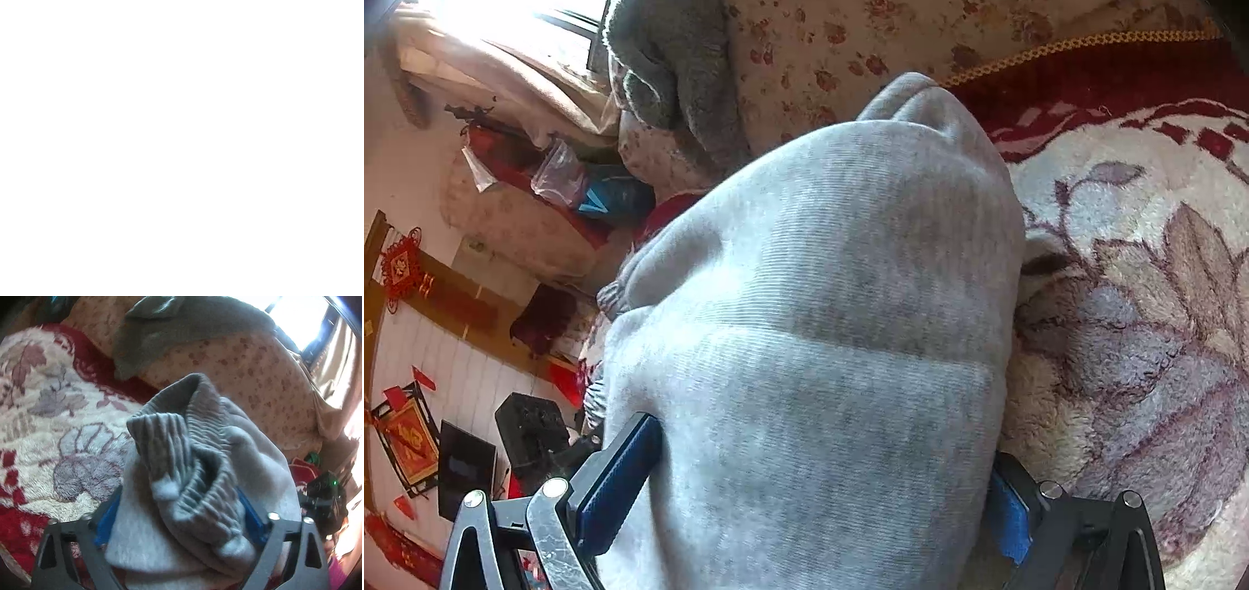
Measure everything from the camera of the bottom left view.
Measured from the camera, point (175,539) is 67 millimetres away.
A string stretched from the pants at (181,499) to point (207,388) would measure 95 millimetres.
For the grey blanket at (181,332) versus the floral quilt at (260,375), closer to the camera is the grey blanket.
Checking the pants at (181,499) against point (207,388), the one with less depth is the pants at (181,499).
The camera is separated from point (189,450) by 92 millimetres.
